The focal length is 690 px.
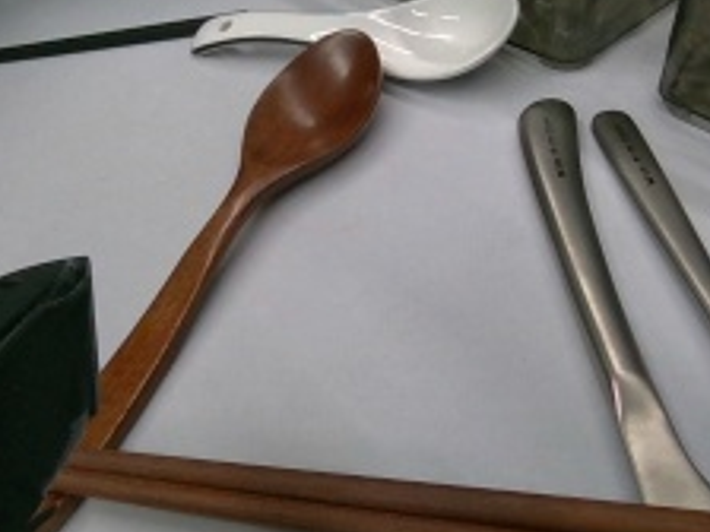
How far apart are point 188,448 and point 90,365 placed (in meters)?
0.085

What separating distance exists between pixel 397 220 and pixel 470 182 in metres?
0.026

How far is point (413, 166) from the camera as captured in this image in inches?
8.50

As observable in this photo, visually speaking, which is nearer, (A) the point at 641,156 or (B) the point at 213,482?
(B) the point at 213,482

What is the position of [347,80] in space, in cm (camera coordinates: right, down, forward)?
(-0.3, -6.0, 22.1)

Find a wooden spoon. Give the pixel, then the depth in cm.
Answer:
[286,163], 20.8 cm

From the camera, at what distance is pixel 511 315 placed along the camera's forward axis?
174 mm

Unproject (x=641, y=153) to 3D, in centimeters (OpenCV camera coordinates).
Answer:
(8.4, -3.3, 20.0)

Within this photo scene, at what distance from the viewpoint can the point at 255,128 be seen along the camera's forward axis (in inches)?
8.70

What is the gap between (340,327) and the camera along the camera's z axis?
0.589ft

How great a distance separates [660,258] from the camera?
0.179m

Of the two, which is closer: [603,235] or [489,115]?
[603,235]

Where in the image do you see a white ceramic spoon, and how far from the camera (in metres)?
(419, 23), 0.242 metres

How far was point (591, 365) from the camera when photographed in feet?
0.532

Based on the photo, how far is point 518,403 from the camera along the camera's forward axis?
6.24 inches

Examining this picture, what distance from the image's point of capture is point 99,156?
243 millimetres

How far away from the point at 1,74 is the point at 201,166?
0.425 feet

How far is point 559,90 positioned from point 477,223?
67 mm

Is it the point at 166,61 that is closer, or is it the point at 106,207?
the point at 106,207
